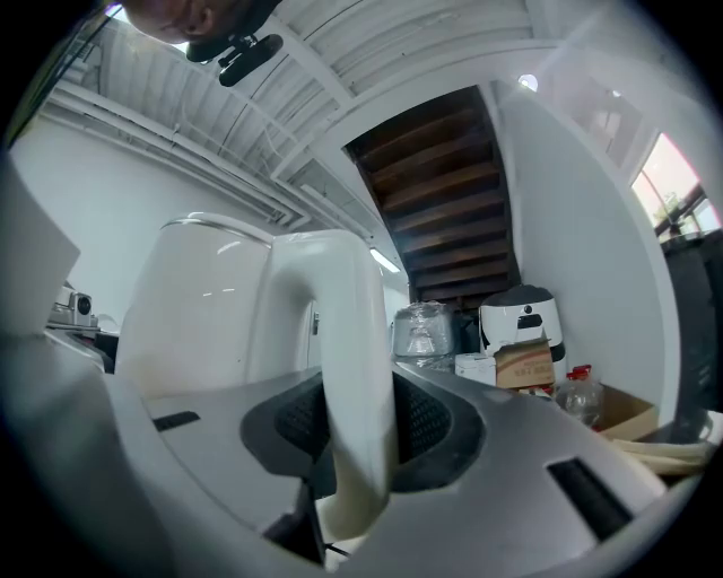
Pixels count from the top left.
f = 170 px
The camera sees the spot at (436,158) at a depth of 48.5 in.
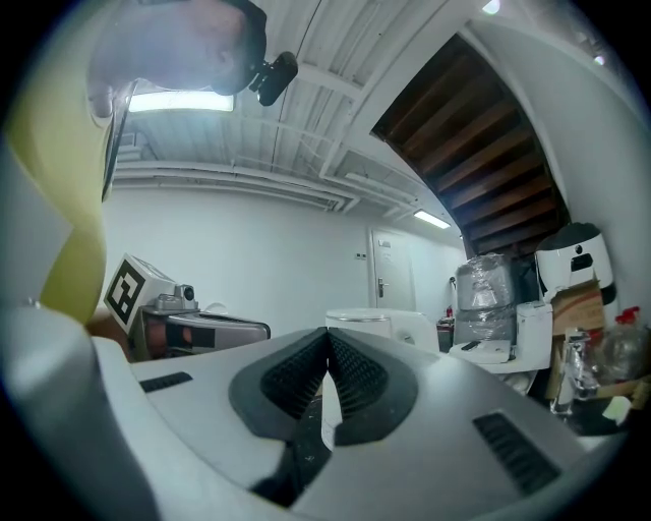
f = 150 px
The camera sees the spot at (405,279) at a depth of 110.4 in.
